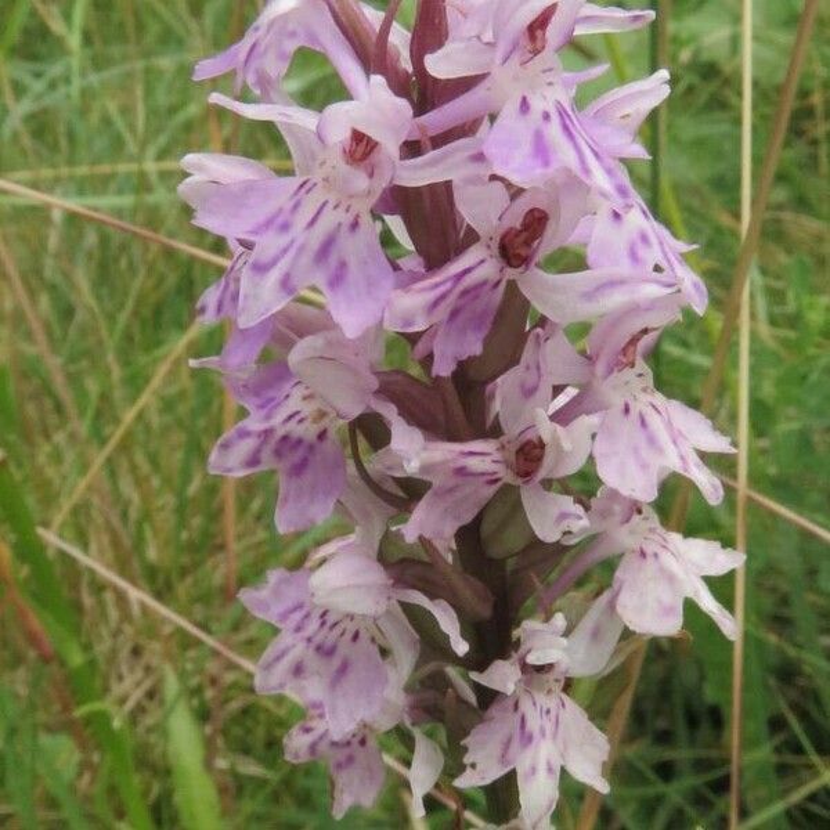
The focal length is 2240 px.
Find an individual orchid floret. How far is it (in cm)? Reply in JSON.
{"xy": [310, 209], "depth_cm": 12.2}
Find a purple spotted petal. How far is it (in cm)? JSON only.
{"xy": [288, 454], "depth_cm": 12.9}
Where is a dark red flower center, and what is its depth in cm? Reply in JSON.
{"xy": [523, 238], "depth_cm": 12.3}
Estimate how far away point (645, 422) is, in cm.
12.9
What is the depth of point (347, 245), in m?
0.121
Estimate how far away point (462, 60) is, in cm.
12.1
